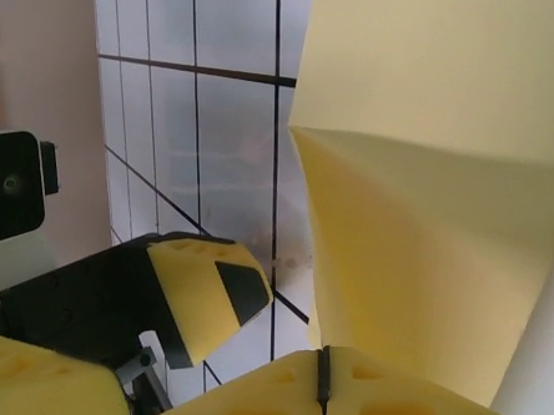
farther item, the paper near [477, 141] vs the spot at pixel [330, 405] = The paper near [477, 141].
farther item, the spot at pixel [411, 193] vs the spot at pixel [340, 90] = The spot at pixel [340, 90].
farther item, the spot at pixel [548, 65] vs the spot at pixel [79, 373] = The spot at pixel [79, 373].
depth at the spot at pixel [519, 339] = 4.7 inches.
